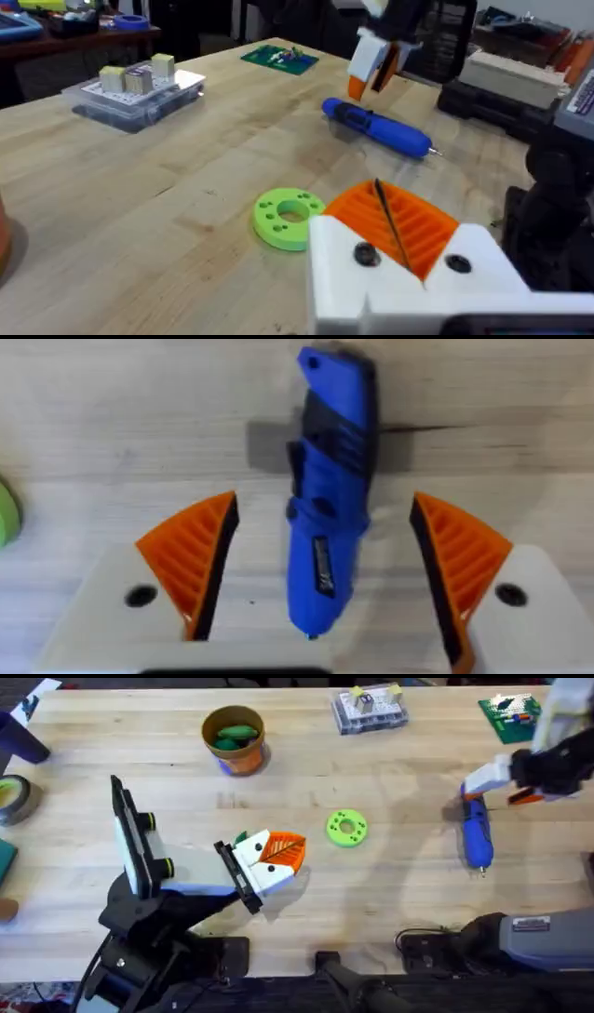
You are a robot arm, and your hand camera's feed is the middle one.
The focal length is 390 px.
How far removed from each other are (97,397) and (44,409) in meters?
0.04

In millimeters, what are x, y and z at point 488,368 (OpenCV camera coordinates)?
(113, -82, 223)

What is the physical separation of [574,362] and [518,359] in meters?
0.03

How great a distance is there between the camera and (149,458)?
0.918ft

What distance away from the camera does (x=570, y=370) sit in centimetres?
21.7

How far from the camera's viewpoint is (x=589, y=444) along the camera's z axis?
0.23 meters

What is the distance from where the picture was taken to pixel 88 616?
0.481 feet

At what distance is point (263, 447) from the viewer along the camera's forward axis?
10.39 inches

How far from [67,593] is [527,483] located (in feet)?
1.24

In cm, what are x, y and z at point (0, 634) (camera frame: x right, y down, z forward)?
(-28.3, 12.2, 39.0)

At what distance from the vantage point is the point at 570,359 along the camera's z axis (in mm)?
214

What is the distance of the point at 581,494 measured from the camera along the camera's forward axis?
0.808 feet

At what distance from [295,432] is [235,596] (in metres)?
0.15

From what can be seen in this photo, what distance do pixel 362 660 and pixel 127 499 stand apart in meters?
0.23

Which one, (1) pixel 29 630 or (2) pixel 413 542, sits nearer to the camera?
(2) pixel 413 542

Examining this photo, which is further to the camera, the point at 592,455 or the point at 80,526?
the point at 80,526

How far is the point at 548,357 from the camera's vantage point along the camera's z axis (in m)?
0.21

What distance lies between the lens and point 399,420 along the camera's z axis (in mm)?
243

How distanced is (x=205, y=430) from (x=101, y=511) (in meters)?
0.11

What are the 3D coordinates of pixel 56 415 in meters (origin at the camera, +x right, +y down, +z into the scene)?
(-0.166, -0.063, 0.275)
